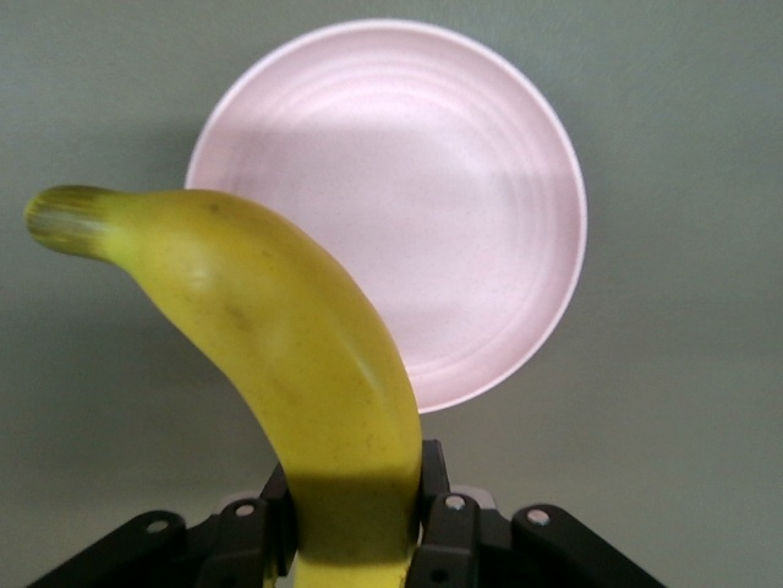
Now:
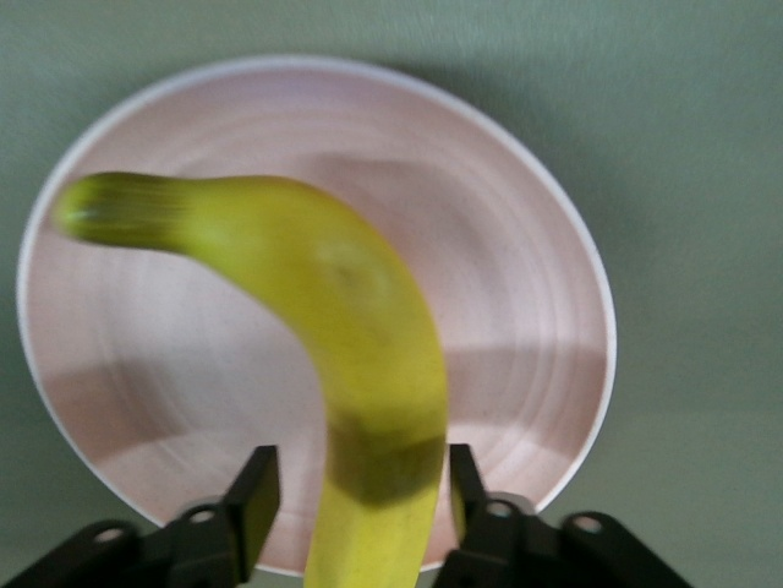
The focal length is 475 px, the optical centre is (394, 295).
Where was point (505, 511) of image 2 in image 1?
on the gripper
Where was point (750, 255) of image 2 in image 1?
[676, 179]
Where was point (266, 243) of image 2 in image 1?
moved
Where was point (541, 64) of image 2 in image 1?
[544, 43]
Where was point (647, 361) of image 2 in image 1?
[609, 257]
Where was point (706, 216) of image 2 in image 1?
[647, 150]
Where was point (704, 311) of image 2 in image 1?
[647, 219]
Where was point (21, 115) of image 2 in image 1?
[193, 58]
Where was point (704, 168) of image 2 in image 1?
[645, 117]
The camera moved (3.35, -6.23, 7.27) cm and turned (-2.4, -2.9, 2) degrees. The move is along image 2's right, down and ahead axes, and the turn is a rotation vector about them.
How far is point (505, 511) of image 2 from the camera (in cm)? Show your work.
Same point in image 1: it moves with the camera, so can't triangulate
Estimated depth ≈ 11.3 cm
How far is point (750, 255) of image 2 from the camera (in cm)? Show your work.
Same point in image 1: (676, 179)
Lens distortion: small
With the camera's turn undone = (676, 179) rotated by (2.4, 2.9, -2) degrees = (708, 143)
Parallax in y = 143 − 255 = -112 px
Pixels from centre = 143 − 295 = -152 px
Depth = (focal length × move down − pixels from centre × move ahead) ÷ parallax = (475 × (-6.23) − (-152) × 7.27) ÷ (-112) = (-2959.25 − (-1105.04)) ÷ (-112) = -1854.21 ÷ (-112) = 16.6 cm
